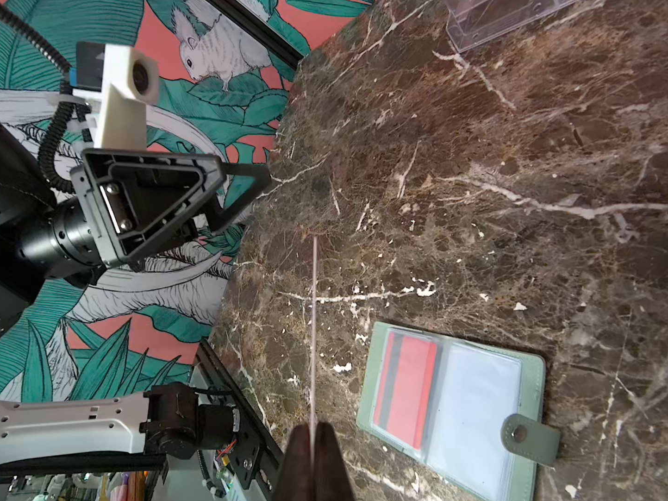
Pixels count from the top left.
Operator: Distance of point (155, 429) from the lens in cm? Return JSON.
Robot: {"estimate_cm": 39.9}
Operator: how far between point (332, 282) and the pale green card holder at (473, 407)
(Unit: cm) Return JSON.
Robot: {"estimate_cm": 23.2}
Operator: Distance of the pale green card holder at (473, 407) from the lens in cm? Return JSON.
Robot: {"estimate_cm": 24.9}
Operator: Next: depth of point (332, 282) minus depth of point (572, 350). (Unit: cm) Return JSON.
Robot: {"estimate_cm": 21.6}
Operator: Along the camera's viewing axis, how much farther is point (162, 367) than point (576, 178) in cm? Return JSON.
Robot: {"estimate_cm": 47.4}
